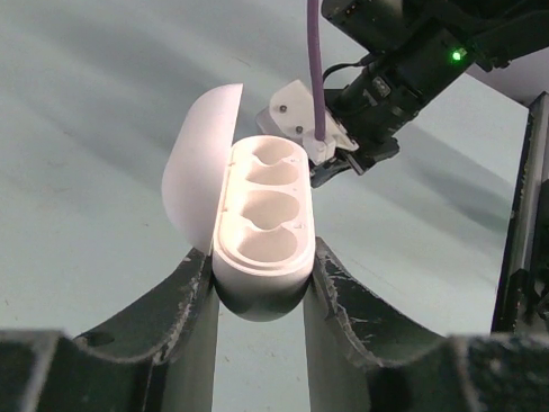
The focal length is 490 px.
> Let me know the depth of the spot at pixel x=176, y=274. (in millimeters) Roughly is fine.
112 mm
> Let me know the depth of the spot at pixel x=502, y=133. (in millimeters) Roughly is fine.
696 mm
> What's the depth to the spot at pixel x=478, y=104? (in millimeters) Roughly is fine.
719 mm
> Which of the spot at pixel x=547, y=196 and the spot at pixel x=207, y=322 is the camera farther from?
the spot at pixel x=547, y=196
